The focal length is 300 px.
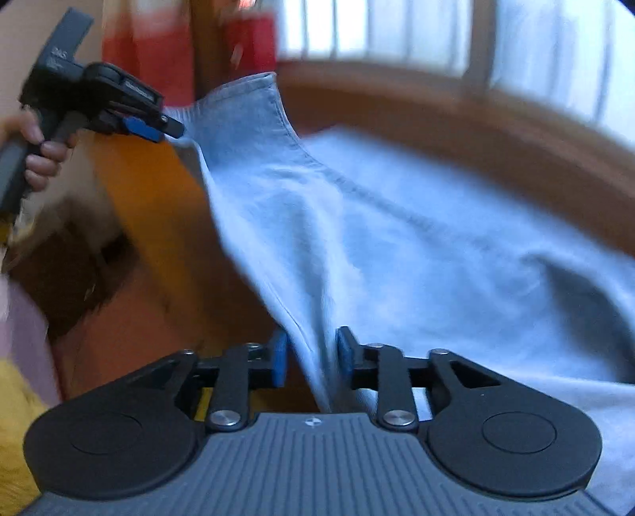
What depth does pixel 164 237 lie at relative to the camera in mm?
301

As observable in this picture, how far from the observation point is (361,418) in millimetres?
60

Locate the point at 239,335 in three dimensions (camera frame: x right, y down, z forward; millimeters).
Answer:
(-60, 44, 201)

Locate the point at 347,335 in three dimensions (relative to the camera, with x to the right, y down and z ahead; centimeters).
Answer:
(1.0, 2.5, 11.7)

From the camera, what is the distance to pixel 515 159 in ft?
1.15

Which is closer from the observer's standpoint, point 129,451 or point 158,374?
point 129,451

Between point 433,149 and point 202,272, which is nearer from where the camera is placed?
point 202,272

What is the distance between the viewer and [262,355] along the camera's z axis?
0.10m

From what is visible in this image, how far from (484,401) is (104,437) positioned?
8.9 centimetres

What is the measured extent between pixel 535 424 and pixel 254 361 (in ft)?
0.27

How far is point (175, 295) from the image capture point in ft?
0.77

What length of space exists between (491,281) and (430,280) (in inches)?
2.07

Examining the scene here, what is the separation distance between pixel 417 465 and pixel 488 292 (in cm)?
19.5

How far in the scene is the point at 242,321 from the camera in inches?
8.31

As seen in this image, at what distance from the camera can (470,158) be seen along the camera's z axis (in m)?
0.39

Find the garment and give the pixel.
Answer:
(397, 246)

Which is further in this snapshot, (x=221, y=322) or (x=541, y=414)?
(x=221, y=322)

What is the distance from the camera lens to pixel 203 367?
0.271 feet
